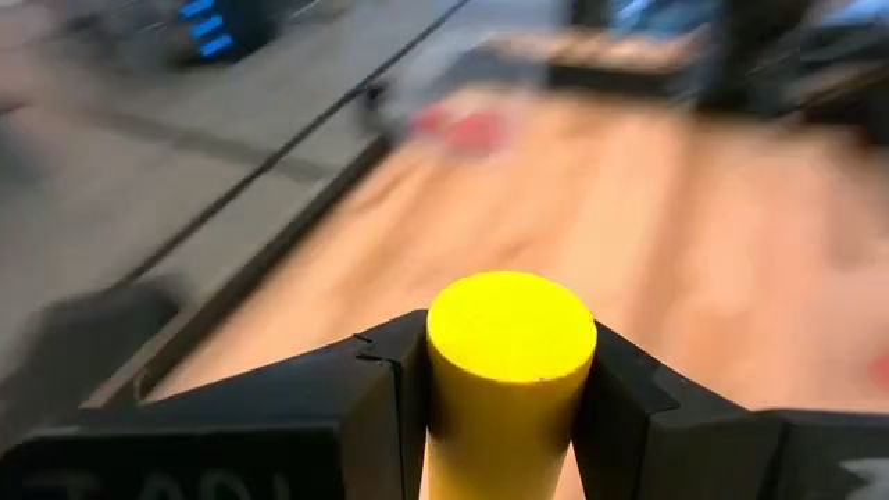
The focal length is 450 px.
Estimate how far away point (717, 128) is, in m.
0.52
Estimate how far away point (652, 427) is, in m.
0.06
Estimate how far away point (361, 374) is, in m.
0.06
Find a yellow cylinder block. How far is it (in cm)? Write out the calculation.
Pixel: (507, 364)
Edges: (432, 384), (584, 387)
Span in the image = √((584 - 432)² + (387 - 384)²) = 152 px
True span ≈ 2.8 cm
Distance from the camera = focal length × true span / span in the image = 450 × 2.8 / 152 = 8.3 cm
